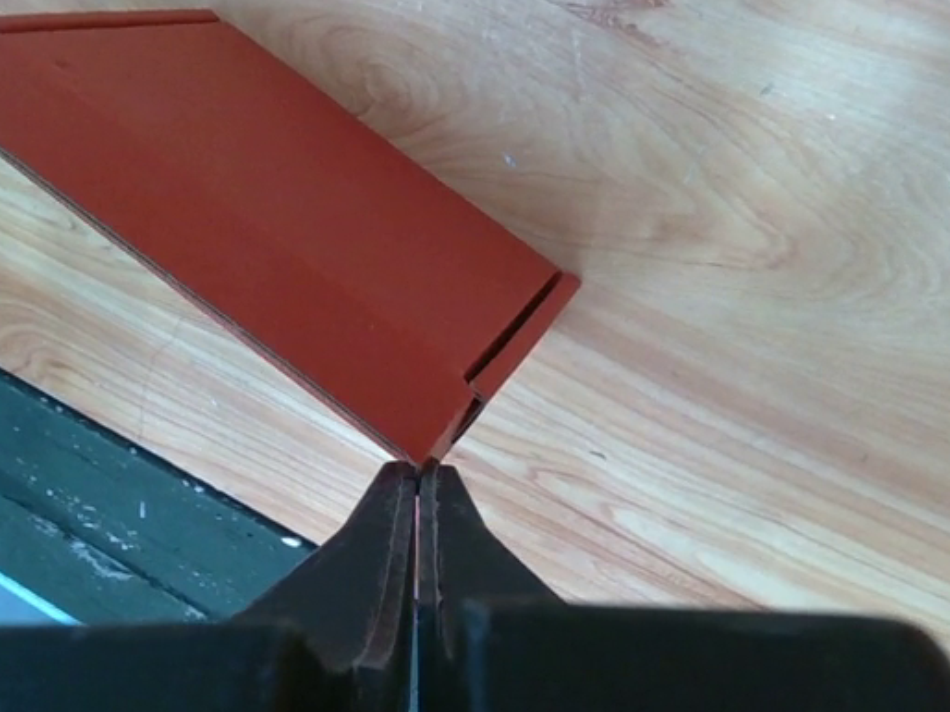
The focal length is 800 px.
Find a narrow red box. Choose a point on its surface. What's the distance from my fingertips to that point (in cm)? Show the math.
Where the fingertips would meet: at (383, 480), depth: about 14.9 cm
Narrow red box: at (191, 147), depth: about 16.6 cm
Forward = object depth - fingertip depth = 16.6 - 14.9 = 1.7 cm
Right of the fingertips: about -4.1 cm
Down from the fingertips: about -6.8 cm
Straight-line distance = sqrt(forward^2 + right^2 + down^2) = sqrt(1.7^2 + (-4.1)^2 + (-6.8)^2) = 8.1 cm
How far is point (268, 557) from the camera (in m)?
0.309
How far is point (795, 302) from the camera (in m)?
0.194
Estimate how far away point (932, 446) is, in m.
0.196
